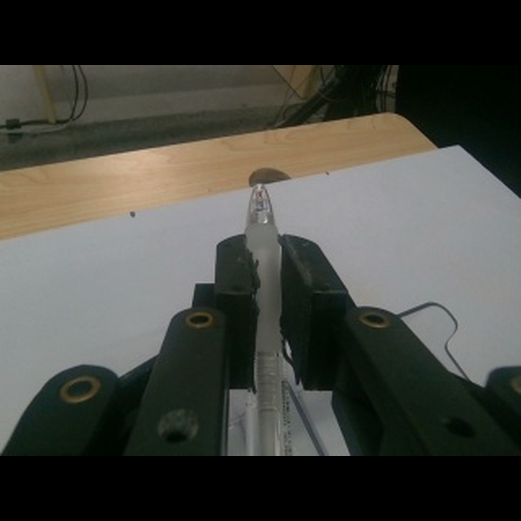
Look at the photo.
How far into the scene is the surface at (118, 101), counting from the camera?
147.3 centimetres
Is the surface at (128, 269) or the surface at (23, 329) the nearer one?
the surface at (23, 329)
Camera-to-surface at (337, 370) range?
8.3 centimetres
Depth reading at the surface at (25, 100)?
137.1 centimetres
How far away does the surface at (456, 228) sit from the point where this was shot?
36.5 centimetres
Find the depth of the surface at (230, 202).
32.0 centimetres
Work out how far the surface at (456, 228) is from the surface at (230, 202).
22.5 centimetres
